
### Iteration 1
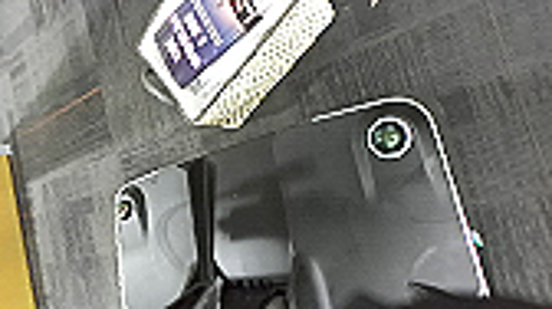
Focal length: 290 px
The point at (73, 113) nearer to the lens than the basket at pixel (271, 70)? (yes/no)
No
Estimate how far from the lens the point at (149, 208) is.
About 601 mm
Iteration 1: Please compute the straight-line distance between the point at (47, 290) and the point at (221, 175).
About 1323 mm
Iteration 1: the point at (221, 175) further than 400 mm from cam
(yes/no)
Yes

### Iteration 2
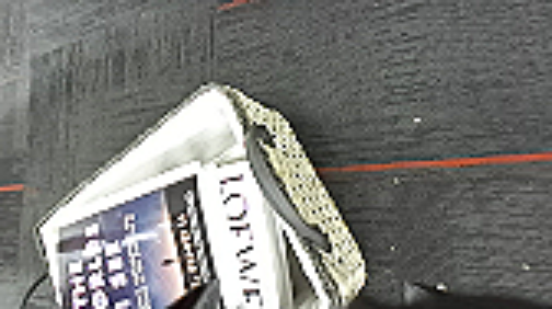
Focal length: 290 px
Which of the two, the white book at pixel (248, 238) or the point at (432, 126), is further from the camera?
The point at (432, 126)
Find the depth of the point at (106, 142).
About 647 mm
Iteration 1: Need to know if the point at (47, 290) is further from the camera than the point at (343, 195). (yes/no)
Yes
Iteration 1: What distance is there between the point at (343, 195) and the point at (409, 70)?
About 368 mm
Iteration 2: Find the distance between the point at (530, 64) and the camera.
About 348 mm
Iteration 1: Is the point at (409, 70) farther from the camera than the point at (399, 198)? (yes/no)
Yes
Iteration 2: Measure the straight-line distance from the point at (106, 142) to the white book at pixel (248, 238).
About 487 mm
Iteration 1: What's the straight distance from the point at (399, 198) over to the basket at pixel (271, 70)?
About 434 mm
